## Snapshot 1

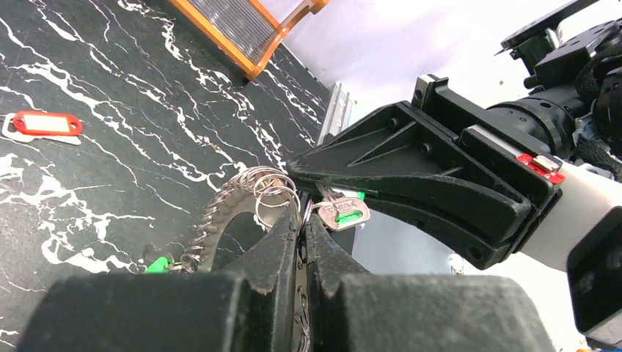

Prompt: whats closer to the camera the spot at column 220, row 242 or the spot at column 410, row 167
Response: The spot at column 410, row 167

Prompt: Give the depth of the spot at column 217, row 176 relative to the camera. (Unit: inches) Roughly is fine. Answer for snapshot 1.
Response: Around 15 inches

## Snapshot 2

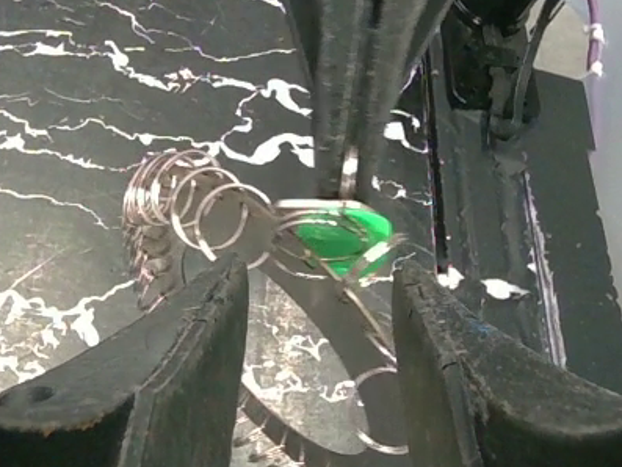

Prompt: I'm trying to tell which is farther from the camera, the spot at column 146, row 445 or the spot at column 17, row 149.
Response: The spot at column 17, row 149

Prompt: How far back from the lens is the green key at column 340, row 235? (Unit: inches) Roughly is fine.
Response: Around 6 inches

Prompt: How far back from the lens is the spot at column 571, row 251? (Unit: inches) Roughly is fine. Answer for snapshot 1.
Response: Around 6 inches

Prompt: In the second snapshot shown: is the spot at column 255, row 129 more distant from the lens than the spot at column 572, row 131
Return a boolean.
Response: False

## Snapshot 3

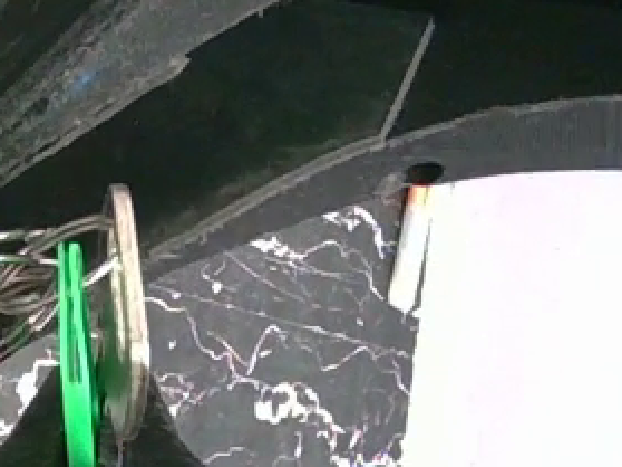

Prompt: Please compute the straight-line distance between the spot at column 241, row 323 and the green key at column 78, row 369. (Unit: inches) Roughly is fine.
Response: Around 19 inches

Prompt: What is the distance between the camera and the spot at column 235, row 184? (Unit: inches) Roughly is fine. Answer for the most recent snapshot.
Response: Around 5 inches

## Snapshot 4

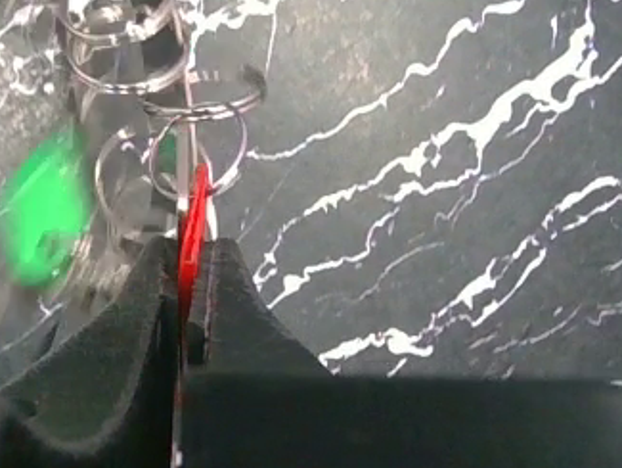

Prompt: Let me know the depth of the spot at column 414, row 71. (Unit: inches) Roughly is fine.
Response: Around 12 inches

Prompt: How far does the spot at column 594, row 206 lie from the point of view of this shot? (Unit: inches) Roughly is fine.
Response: Around 14 inches

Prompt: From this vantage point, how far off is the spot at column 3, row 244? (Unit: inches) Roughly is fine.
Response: Around 12 inches

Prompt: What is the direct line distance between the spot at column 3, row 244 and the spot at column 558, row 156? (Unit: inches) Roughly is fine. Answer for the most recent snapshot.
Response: Around 9 inches

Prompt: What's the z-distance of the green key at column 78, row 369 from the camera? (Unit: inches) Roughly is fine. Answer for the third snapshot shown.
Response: Around 4 inches

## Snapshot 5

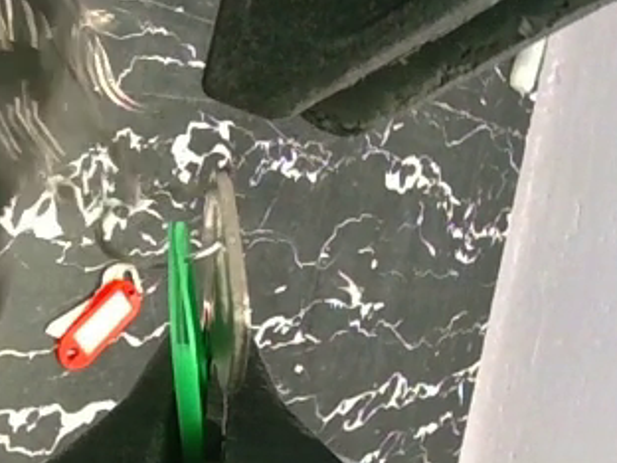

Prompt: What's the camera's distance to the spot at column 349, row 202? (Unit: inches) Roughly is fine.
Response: Around 21 inches

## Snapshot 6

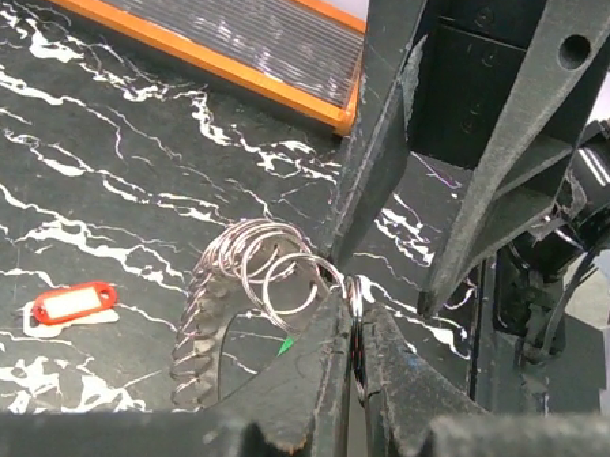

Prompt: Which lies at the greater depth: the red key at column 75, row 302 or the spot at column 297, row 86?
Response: The spot at column 297, row 86

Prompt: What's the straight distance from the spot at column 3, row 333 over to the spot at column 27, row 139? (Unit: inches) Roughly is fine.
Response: Around 6 inches

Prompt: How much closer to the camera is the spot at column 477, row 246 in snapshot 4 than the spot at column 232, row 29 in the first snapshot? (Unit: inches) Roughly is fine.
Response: 6 inches

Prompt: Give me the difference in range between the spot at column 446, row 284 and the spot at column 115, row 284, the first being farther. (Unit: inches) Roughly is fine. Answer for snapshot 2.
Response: Around 2 inches

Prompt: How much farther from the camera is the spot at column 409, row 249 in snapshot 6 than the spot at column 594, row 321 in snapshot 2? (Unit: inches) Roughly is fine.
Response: 4 inches

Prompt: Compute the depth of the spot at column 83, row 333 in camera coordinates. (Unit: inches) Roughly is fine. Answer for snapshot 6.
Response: Around 15 inches

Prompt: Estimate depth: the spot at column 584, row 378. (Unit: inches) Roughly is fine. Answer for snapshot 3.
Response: Around 28 inches

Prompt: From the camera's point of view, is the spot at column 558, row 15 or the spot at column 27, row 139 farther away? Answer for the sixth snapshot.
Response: The spot at column 27, row 139

